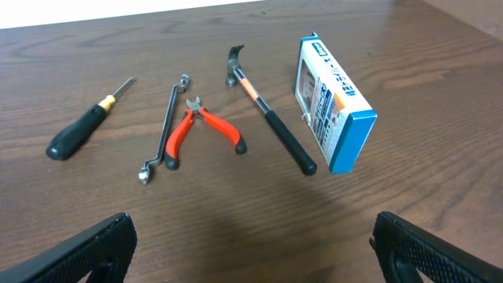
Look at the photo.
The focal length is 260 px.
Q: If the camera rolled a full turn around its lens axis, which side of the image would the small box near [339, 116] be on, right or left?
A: Right.
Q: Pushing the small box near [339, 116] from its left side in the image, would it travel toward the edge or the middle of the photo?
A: The edge.
